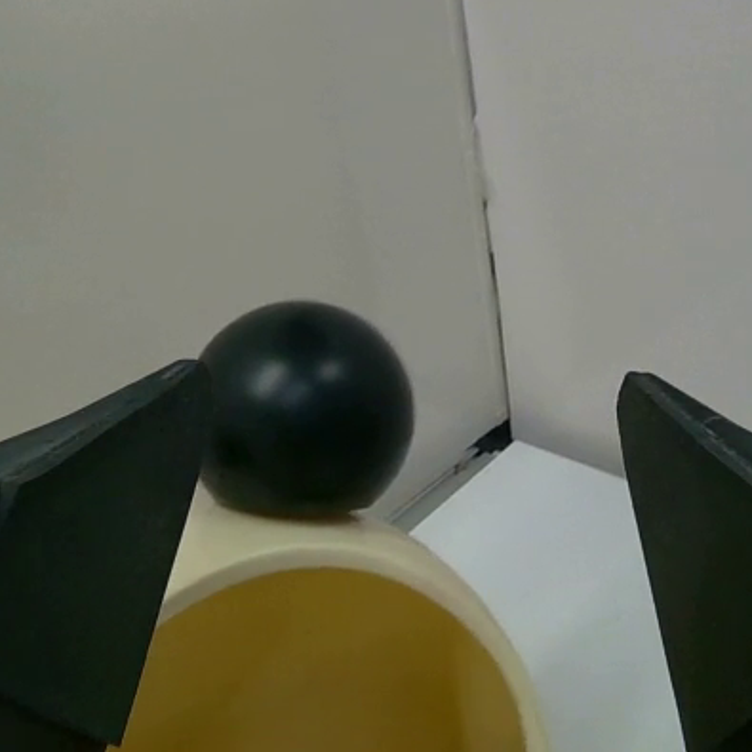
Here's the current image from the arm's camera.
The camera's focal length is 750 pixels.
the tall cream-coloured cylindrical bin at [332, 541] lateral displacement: left 3 cm
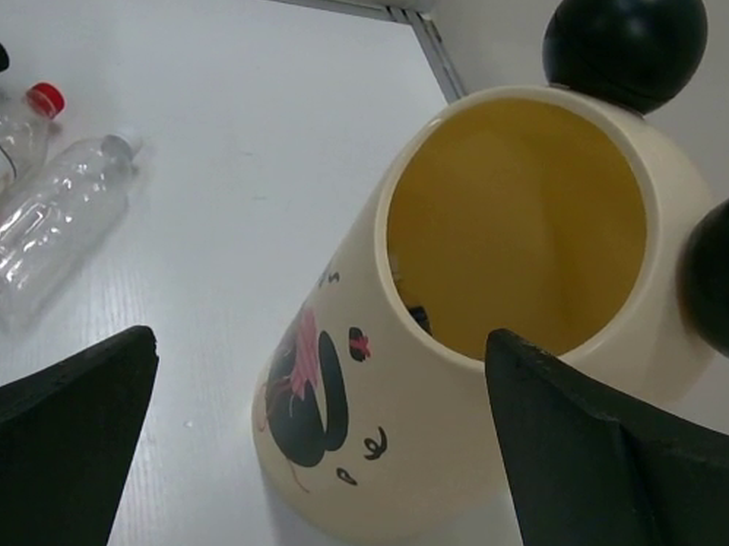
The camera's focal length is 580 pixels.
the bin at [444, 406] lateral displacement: right 6 cm
